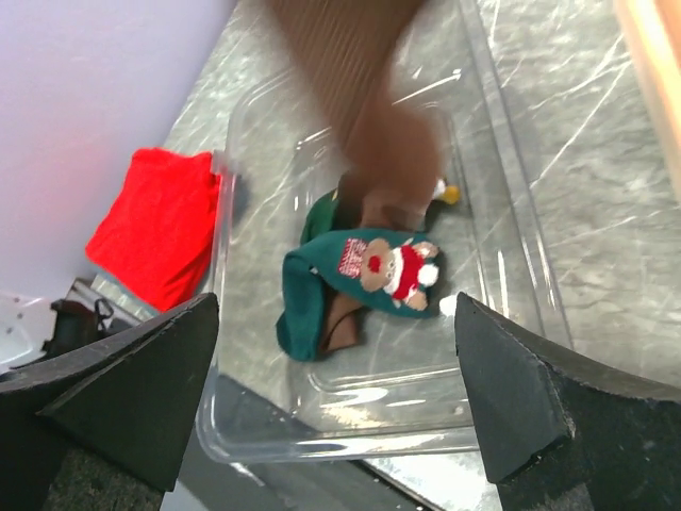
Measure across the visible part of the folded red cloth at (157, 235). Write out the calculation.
Real size ≈ 22.1 cm
Opposite edges: (130, 289), (201, 152)
Size in the image = √((201 − 130)² + (289 − 152)²) = 154 px
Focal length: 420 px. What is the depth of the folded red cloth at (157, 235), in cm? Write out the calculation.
Depth = focal length × real size / size in the image = 420 × 22.1 / 154 = 60.3 cm
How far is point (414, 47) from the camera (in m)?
0.53
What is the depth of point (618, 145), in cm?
35.3
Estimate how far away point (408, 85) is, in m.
0.51
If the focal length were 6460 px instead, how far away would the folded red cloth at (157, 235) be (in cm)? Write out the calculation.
Depth = focal length × real size / size in the image = 6460 × 22.1 / 154 = 927.1 cm
